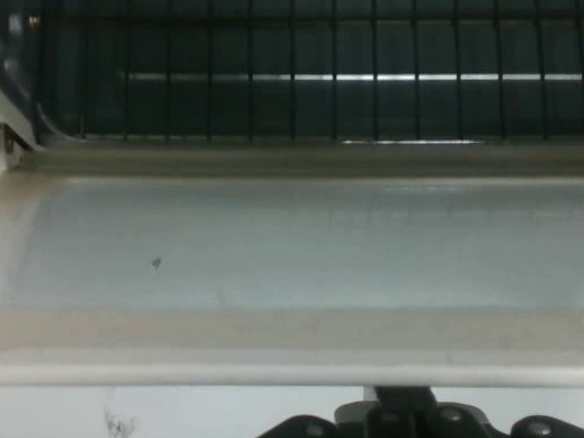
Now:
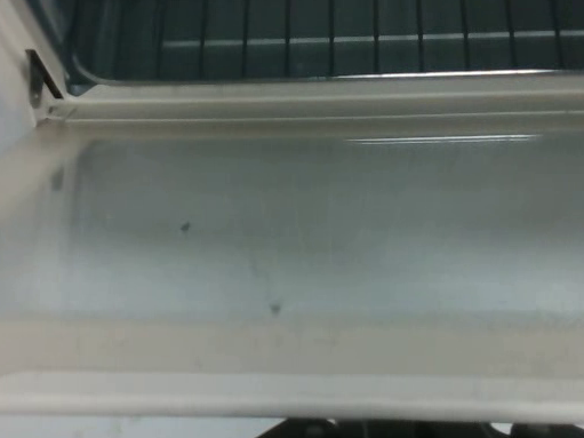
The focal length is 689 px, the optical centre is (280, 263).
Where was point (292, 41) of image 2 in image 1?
[251, 80]
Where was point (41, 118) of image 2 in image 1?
[12, 164]
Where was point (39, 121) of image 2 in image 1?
[9, 166]
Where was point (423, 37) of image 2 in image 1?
[376, 79]
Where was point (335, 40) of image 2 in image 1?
[293, 80]
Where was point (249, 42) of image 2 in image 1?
[210, 80]
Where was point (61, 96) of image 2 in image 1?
[30, 148]
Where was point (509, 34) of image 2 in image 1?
[456, 79]
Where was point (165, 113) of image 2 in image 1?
[132, 162]
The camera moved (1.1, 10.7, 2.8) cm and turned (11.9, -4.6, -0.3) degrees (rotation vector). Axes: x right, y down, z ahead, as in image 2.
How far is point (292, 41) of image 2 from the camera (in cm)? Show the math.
In image 1: (251, 80)
Lens distortion: small
With the camera's turn undone = (251, 80) rotated by (-11.9, 4.6, 0.3) degrees = (307, 227)
Disparity in y = 227 − 41 = 186 px
Pixels from centre = 227 − 263 = -36 px
Depth = (focal length × move down − pixels from centre × move ahead) ÷ disparity = (689 × 10.7 − (-36) × 2.8) ÷ 186 = (7372.3 − (-100.8)) ÷ 186 = 7473.1 ÷ 186 = 40.2 cm
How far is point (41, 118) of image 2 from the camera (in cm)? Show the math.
In image 1: (12, 164)
Lens distortion: small
With the camera's turn undone = (12, 164) rotated by (-11.9, 4.6, 0.3) degrees = (76, 307)
Disparity in y = 307 − 118 = 189 px
Pixels from centre = 307 − 263 = 44 px
Depth = (focal length × move down − pixels from centre × move ahead) ÷ disparity = (689 × 10.7 − 44 × 2.8) ÷ 189 = (7372.3 − 123.2) ÷ 189 = 7249.1 ÷ 189 = 38.4 cm
